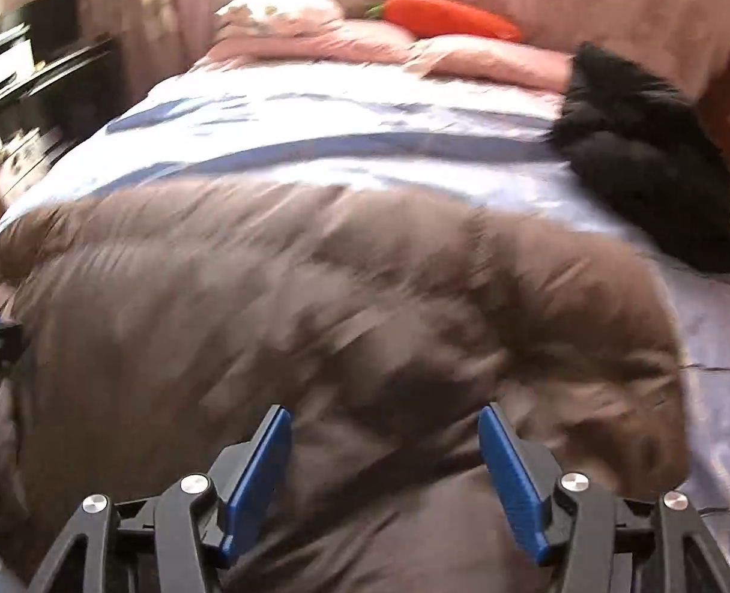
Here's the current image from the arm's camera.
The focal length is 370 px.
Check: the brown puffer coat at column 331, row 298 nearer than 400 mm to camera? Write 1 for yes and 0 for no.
1
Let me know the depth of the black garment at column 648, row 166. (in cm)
About 35.9 cm
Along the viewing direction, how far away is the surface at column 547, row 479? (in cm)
About 7.4 cm
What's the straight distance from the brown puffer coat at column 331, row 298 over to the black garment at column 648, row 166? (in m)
About 0.468 m
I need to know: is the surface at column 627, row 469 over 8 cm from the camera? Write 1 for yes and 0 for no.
1
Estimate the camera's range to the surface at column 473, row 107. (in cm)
About 67.3 cm
